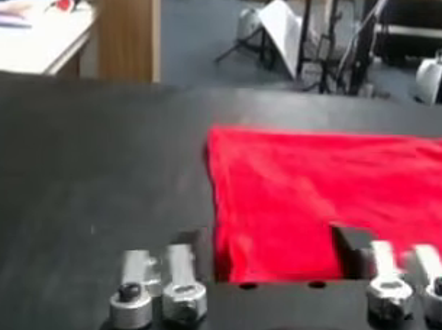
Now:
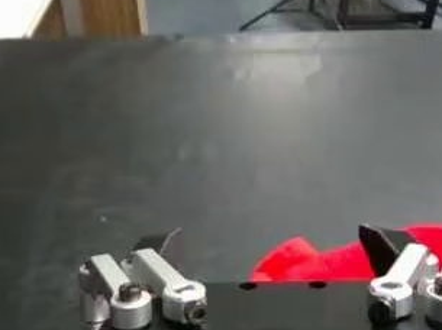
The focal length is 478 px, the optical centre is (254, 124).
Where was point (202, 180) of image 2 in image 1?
[199, 207]
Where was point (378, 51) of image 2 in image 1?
[385, 116]
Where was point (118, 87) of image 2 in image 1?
[125, 122]
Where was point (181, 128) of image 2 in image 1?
[184, 161]
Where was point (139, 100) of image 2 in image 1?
[145, 134]
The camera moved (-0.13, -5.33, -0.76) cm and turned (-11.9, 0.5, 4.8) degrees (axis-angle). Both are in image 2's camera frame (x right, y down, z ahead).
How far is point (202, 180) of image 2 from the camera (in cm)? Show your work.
Same point in image 1: (199, 207)
Lens distortion: small
Without the rotation = (199, 207) rotated by (11.9, -0.5, -4.8) degrees = (199, 111)
Parallax in y = 111 − 180 = -69 px
Pixels from centre = 111 − 124 = -13 px
Depth = (focal length × move down − pixels from centre × move ahead) ÷ parallax = (478 × (-5.33) − (-13) × (-0.76)) ÷ (-69) = (-2547.74 − 9.88) ÷ (-69) = -2557.62 ÷ (-69) = 37.1 cm
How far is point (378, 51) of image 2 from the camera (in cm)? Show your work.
Same point in image 1: (385, 116)
Lens distortion: small
Without the rotation = (385, 116) rotated by (11.9, -0.5, -4.8) degrees = (379, 4)
Parallax in y = 4 − 51 = -47 px
Pixels from centre = 4 − 124 = -120 px
Depth = (focal length × move down − pixels from centre × move ahead) ÷ parallax = (478 × (-5.33) − (-120) × (-0.76)) ÷ (-47) = (-2547.74 − 91.2) ÷ (-47) = -2638.94 ÷ (-47) = 56.1 cm
